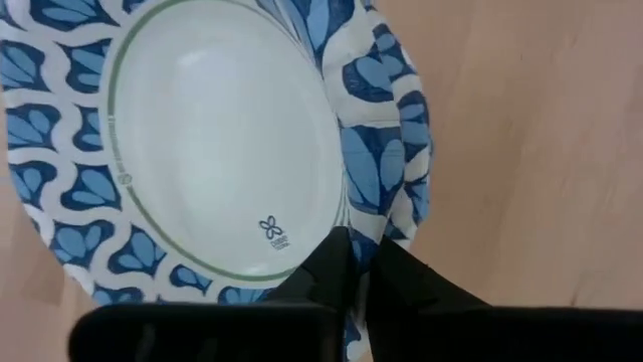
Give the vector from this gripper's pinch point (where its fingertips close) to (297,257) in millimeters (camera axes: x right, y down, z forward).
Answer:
(-23, 17, 47)

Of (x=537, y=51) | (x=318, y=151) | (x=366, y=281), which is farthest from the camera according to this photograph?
(x=537, y=51)

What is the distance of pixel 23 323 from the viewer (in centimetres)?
24.8

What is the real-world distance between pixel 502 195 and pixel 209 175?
176 millimetres

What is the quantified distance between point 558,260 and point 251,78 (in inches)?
8.28

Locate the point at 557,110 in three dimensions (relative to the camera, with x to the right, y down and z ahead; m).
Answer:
(0.143, -0.045, 0.197)

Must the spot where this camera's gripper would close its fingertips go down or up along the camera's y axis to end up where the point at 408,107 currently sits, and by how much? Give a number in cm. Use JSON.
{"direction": "up", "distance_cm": 4.8}

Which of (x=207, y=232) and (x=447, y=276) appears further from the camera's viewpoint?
(x=447, y=276)

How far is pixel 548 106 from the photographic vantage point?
19.8 centimetres

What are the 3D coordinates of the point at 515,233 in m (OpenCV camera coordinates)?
(0.121, 0.032, 0.204)

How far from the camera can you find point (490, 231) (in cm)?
20.6

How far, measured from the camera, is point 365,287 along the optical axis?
0.290ft

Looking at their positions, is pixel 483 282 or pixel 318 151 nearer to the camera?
pixel 318 151

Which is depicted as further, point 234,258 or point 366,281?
point 234,258

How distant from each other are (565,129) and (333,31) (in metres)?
0.18

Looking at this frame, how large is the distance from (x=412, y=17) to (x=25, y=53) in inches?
8.00

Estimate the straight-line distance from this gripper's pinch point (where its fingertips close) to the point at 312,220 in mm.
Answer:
45

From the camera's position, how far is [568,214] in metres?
0.20

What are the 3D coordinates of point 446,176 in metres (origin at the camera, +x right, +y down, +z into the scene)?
(0.078, -0.005, 0.207)

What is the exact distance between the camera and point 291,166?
0.15 m

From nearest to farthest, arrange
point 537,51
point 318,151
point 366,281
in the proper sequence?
point 366,281 < point 318,151 < point 537,51

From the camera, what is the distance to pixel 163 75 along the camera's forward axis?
0.523ft

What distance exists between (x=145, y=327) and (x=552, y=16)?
25.4 cm

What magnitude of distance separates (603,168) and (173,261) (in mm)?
256

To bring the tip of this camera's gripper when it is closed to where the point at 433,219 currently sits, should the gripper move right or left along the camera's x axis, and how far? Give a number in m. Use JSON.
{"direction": "right", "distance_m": 0.060}

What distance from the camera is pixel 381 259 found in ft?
0.26

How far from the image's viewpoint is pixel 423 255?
0.21 m
